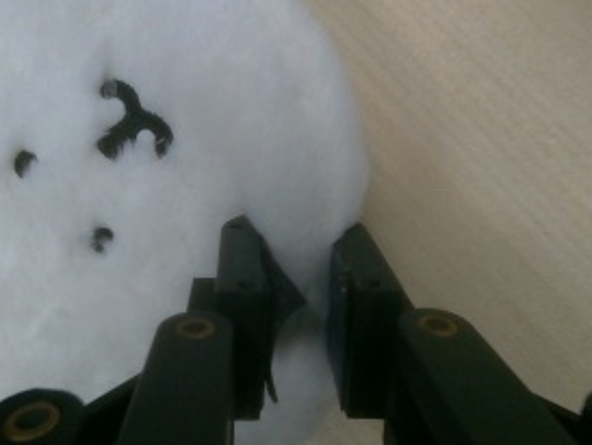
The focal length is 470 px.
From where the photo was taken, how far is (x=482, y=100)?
11.3 centimetres

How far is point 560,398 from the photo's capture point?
11.5 cm

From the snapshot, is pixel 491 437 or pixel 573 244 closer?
pixel 491 437

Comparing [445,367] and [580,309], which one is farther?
[580,309]

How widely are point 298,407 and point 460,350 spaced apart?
0.040 m

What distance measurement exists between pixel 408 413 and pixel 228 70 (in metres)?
0.067

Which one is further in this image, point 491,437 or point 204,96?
point 204,96

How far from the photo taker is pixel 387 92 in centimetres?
11.6

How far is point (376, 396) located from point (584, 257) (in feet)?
0.210

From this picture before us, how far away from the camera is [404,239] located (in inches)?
4.64

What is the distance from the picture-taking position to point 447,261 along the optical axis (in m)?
0.117

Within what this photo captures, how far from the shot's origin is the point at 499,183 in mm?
114

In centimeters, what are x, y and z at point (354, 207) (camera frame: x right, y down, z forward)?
(1.2, -0.3, 10.0)

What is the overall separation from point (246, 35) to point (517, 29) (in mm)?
63

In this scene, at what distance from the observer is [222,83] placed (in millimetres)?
91

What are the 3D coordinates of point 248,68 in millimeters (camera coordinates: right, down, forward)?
(-9, -30, 90)

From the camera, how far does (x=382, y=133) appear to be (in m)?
0.115
